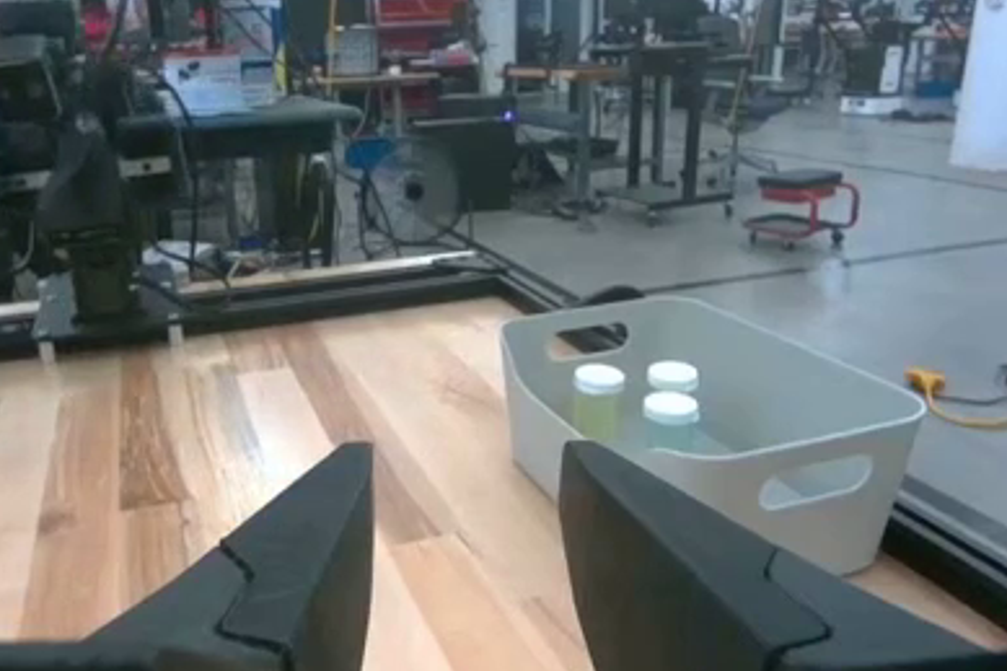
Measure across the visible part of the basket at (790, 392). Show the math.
Real size: about 21.6 cm
Edges: (506, 368), (901, 472)
Size in the image = sqrt((901 - 506)^2 + (472 - 368)^2) = 408 px
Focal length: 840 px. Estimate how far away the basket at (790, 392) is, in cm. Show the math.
Distance from the camera = focal length * real size / size in the image = 840 * 21.6 / 408 = 44.5 cm
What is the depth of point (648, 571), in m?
0.08
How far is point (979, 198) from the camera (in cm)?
420.2
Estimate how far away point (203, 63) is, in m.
1.36
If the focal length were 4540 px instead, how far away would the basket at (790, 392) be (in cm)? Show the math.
Distance from the camera = focal length * real size / size in the image = 4540 * 21.6 / 408 = 240.4 cm
